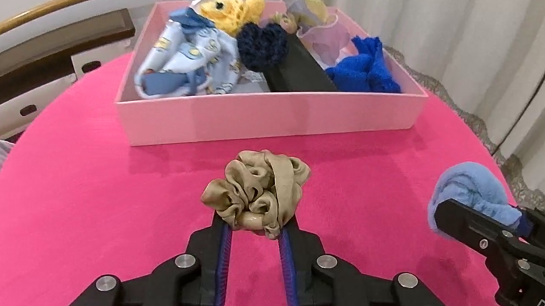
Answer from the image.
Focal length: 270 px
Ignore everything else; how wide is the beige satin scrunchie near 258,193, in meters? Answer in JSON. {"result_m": 0.03}
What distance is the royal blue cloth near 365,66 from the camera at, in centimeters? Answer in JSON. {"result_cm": 27}
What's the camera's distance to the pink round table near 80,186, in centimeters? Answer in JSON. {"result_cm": 19}
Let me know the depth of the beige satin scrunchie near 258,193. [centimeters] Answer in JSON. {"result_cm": 11}
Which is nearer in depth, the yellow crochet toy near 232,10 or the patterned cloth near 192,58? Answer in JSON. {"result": "patterned cloth"}
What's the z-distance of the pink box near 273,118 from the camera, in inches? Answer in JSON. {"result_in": 9}
